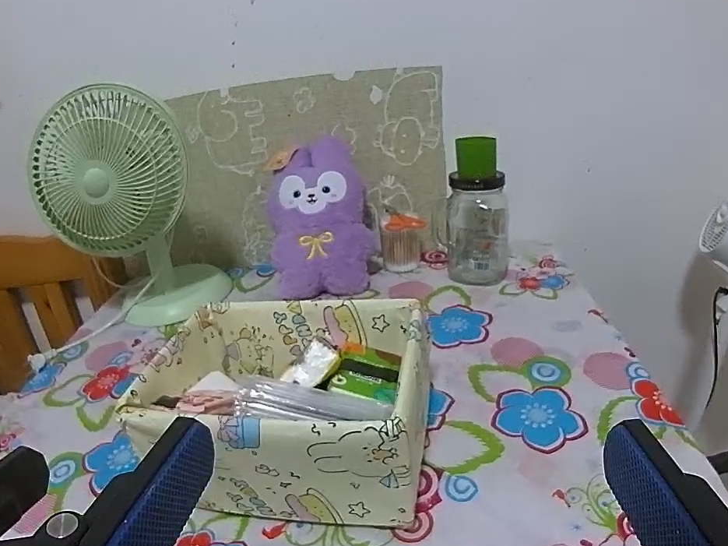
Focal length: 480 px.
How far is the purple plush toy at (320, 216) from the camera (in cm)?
64.0
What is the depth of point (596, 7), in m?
0.586
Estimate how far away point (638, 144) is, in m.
0.676
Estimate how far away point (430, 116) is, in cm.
65.8
